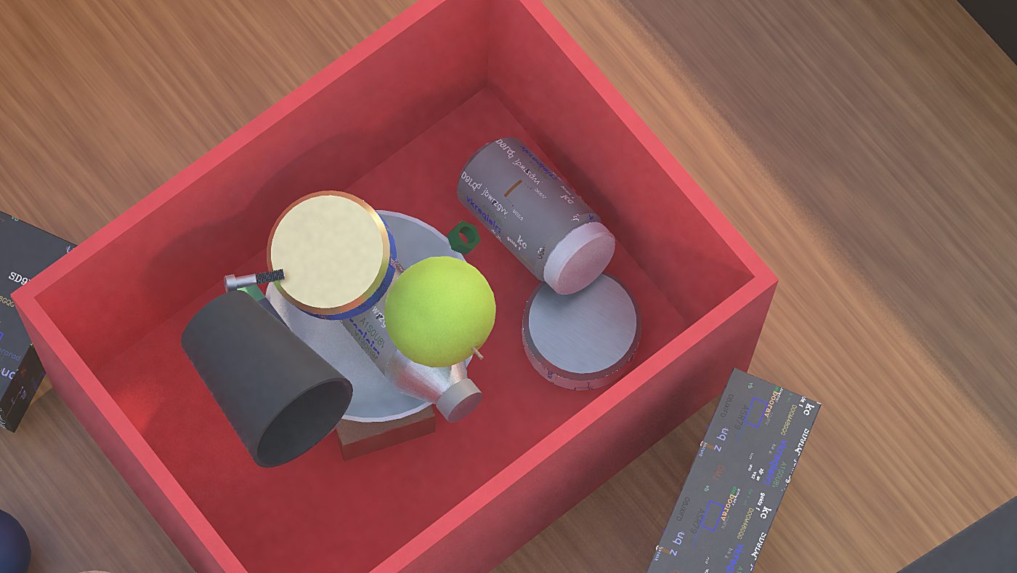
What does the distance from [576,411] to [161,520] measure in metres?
0.307

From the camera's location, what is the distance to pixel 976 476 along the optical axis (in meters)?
2.146

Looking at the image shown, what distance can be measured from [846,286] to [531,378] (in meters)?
0.241

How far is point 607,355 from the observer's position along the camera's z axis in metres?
2.129

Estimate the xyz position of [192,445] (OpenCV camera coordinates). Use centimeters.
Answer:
(-22.5, 11.3, 213.9)

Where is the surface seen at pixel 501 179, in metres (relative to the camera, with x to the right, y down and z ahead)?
(-0.005, -0.076, 2.121)

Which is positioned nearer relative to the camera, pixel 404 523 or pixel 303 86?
pixel 303 86

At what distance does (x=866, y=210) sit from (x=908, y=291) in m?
0.068

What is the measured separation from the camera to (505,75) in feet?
7.106

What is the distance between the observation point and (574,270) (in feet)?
6.910

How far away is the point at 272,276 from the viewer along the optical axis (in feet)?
6.609

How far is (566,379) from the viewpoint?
6.995ft

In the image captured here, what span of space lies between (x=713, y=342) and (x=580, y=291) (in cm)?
18.5

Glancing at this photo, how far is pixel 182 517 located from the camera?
1902mm

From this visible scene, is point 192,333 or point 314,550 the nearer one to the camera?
point 192,333

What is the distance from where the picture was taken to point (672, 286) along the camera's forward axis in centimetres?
214.5

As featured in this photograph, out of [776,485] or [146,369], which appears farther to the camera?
[146,369]
